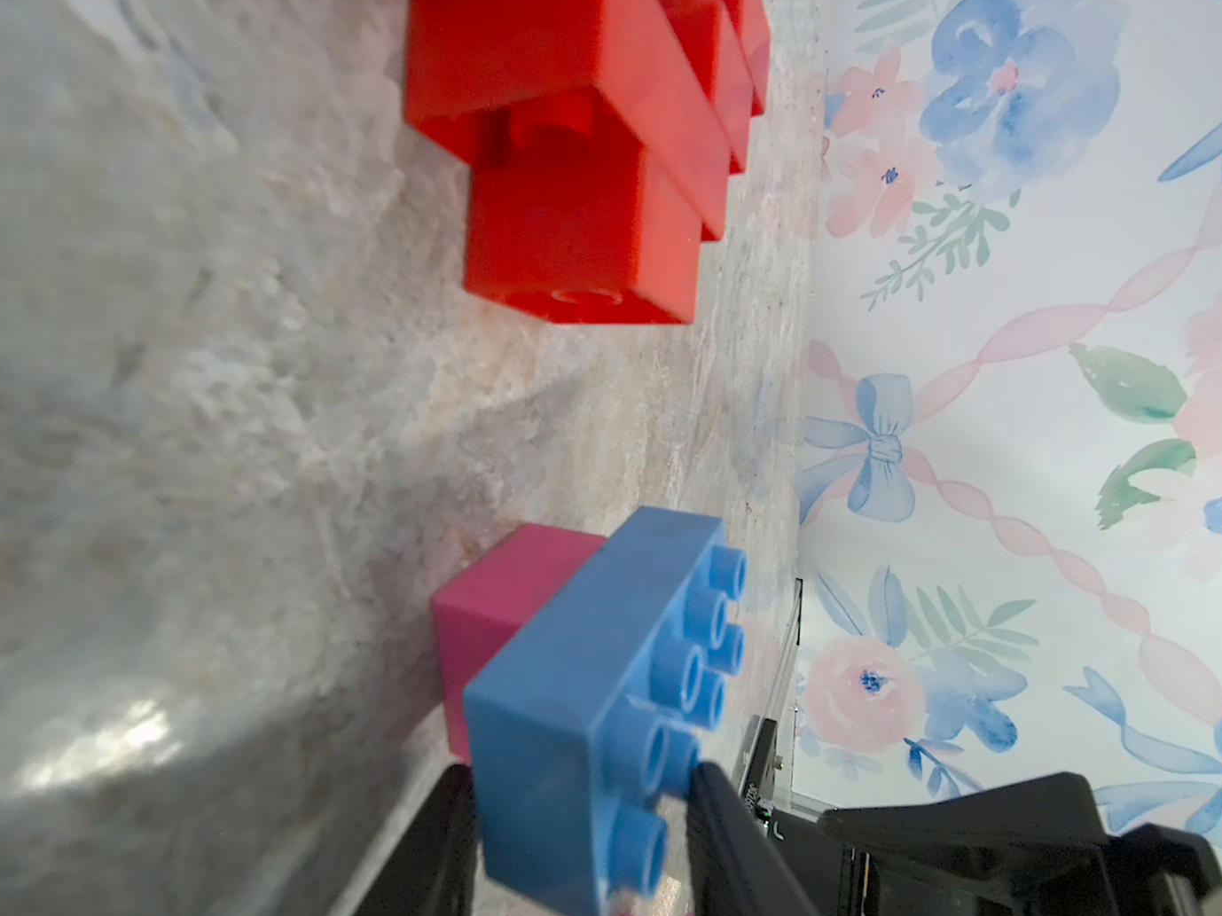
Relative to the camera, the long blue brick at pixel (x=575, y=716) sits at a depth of 7.3 cm.
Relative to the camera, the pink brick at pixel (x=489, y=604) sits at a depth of 9.5 cm.
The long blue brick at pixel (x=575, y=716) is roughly 3.3 cm across.
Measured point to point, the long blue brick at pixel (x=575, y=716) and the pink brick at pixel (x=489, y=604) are 2.7 cm apart.
